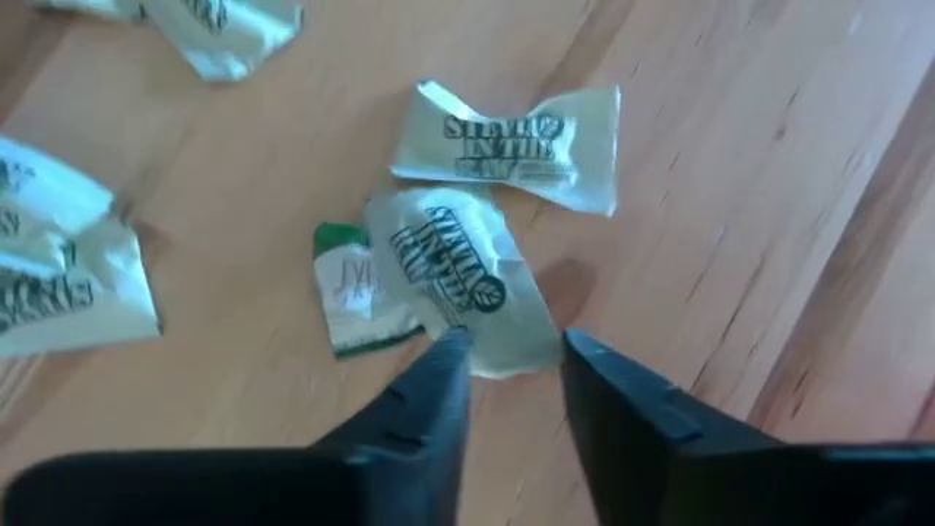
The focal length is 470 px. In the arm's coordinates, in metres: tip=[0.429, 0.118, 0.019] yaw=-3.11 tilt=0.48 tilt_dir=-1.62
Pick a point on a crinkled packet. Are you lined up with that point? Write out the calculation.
Crinkled packet: pixel (460, 278)
Going straight down, the gripper lands at: (520, 345)
Gap right in the image ≈ -0.014 m
Gap up in the image ≈ 0.015 m
Image right, in the arm's axes = (cos(yaw), sin(yaw)) = (cos(-3.11), sin(-3.11)) = (-1.000, -0.032)
Image up, in the arm's axes = (-sin(yaw), cos(yaw)) = (0.032, -1.000)
Move = gap right · image right + gap up · image up = -0.014 · (-1.000, -0.032) + 0.015 · (0.032, -1.000) = (0.014, -0.015) m
New position = tip + move = (0.429, 0.118) + (0.014, -0.015) = (0.443, 0.103) m
Distance to move = √(0.014² + (-0.015)²) = 0.021 m
Lined up (within 0.02 m)? 0.021 ≥ 0.02, so no
